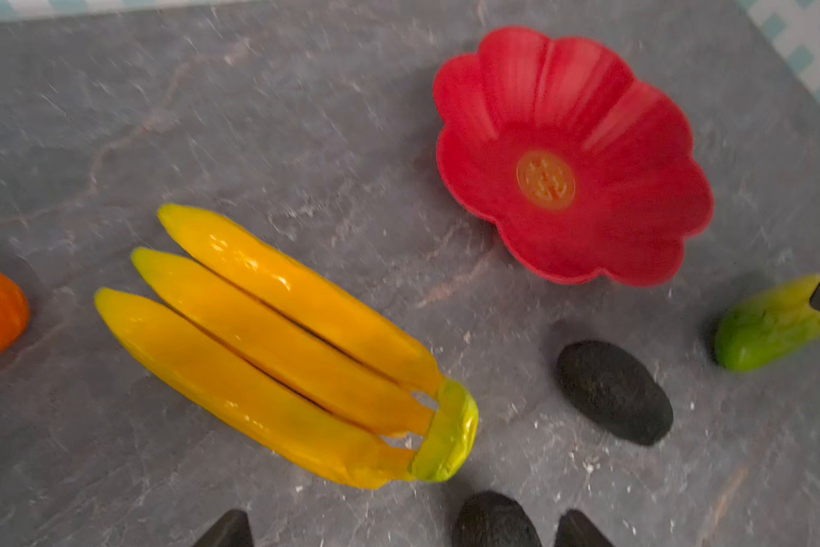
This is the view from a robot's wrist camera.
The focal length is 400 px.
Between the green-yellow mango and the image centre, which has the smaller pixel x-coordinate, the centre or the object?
The centre.
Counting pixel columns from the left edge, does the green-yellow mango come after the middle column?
Yes.
